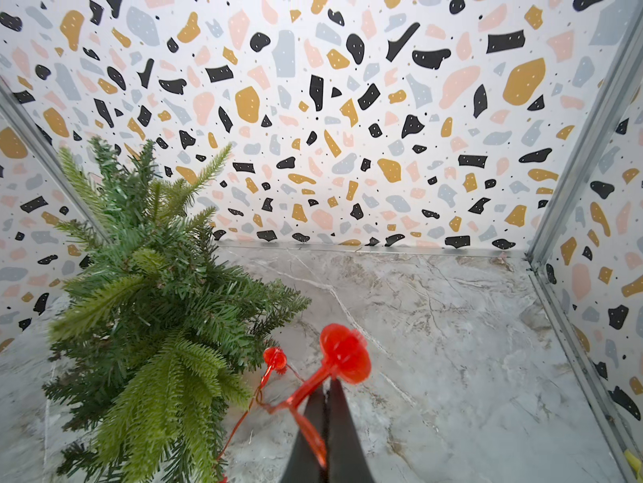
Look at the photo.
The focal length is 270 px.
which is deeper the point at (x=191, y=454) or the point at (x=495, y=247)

point at (x=495, y=247)

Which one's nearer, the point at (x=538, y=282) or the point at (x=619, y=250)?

point at (x=619, y=250)

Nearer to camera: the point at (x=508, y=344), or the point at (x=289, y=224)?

point at (x=508, y=344)

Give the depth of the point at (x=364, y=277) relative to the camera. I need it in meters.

0.615

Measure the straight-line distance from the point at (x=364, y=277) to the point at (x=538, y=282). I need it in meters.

0.375

